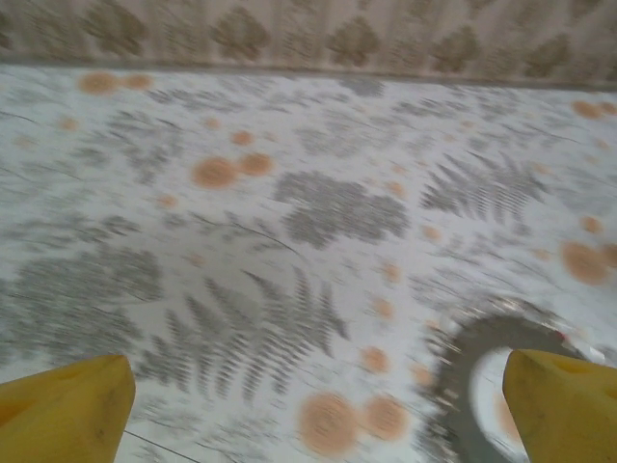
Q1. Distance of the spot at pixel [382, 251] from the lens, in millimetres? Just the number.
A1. 338

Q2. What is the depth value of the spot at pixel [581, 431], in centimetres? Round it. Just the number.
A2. 7

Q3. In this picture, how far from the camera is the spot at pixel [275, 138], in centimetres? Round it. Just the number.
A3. 40

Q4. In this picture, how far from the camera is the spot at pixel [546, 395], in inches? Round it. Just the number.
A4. 3

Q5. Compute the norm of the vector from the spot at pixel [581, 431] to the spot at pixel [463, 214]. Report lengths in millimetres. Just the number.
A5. 326

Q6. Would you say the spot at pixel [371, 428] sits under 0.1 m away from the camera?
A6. No.

